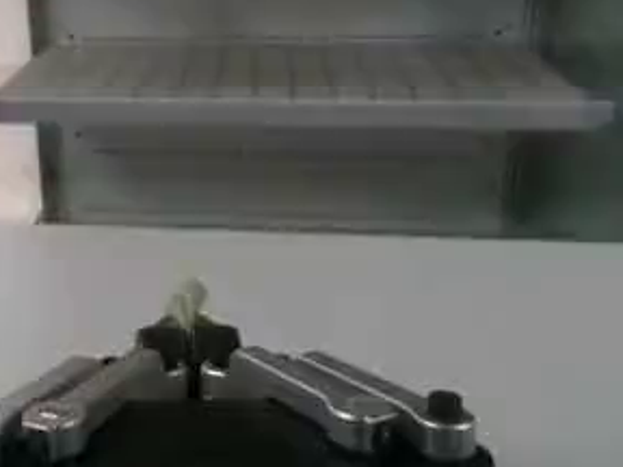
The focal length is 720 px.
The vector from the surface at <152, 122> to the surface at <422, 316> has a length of 27.3 in.
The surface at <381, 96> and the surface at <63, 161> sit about 27.6 in from each other.
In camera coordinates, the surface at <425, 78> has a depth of 44.3 in.
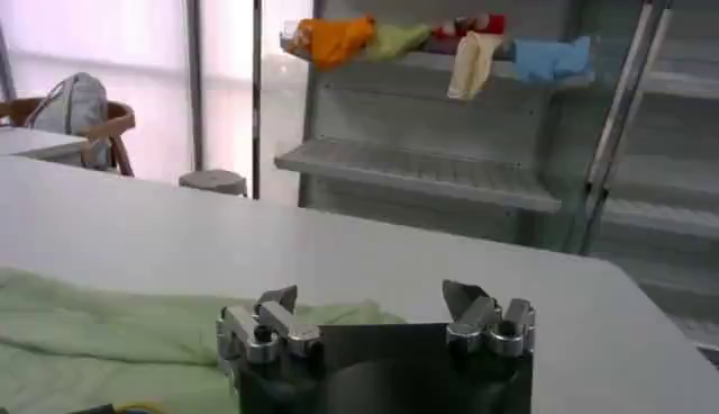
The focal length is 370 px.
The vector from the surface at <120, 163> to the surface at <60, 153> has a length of 29.6 in.
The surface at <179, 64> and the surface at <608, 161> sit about 74.6 in from each other.
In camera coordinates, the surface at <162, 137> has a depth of 79.1 in.
